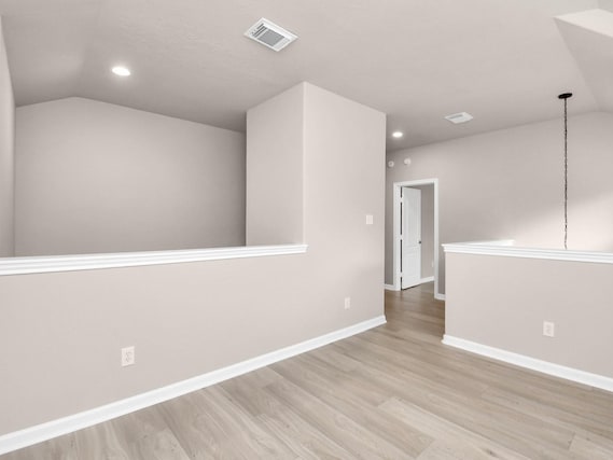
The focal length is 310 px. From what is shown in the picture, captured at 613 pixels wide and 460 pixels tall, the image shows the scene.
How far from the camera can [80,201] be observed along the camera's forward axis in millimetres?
3594

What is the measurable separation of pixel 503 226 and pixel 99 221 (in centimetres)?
535

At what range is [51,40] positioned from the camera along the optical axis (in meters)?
2.30

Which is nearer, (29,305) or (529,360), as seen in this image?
(29,305)

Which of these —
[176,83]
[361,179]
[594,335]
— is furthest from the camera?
[361,179]

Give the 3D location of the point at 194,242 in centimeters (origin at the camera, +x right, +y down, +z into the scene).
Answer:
(-156, 18, 445)

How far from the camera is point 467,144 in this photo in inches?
193

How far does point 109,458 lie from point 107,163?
3.11 m

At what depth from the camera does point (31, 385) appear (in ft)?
6.23

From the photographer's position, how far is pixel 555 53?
95.8 inches

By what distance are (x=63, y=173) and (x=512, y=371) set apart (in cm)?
488

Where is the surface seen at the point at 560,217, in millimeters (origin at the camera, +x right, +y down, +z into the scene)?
(3317, -168, 3952)

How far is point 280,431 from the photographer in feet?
6.42

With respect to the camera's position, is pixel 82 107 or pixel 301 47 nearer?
pixel 301 47

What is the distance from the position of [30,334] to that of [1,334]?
0.12 m

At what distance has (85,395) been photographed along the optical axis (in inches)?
81.0

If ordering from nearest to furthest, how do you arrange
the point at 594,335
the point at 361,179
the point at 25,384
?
the point at 25,384, the point at 594,335, the point at 361,179

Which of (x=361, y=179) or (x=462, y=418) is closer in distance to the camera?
(x=462, y=418)

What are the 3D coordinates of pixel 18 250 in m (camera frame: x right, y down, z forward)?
(-2.91, 0.21, 3.29)

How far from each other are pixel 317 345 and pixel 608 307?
2494 millimetres

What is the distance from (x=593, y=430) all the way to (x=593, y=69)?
2821 millimetres

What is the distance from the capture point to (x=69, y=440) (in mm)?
1919

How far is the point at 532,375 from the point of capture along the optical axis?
8.49 ft
